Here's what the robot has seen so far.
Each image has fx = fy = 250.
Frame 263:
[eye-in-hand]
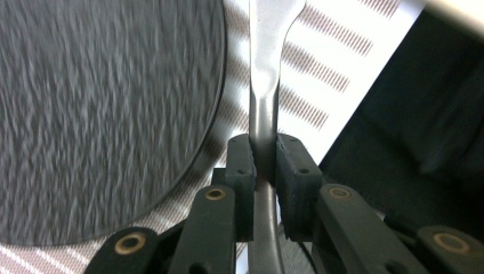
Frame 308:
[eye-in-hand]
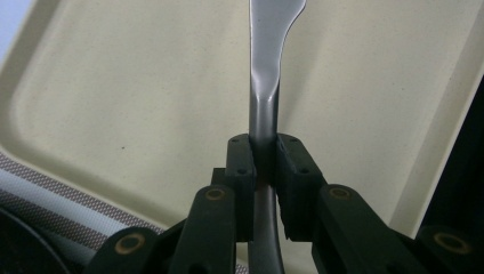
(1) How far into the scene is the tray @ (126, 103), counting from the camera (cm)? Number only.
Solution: 16.0
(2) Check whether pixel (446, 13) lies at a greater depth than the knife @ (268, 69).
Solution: yes
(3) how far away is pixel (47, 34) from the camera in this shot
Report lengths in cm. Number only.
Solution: 15.8
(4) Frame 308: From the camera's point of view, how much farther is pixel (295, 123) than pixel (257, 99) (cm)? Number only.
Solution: 7.7
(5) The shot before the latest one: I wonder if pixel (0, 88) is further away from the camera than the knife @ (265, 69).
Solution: yes
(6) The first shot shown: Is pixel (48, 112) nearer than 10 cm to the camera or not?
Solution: no
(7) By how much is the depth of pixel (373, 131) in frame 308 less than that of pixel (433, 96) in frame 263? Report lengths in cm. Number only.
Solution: 6.6
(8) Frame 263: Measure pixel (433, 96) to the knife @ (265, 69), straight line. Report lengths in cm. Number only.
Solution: 22.6
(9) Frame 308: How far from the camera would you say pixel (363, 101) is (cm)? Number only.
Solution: 16.5
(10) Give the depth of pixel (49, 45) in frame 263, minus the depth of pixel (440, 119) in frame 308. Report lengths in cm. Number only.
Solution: -2.3
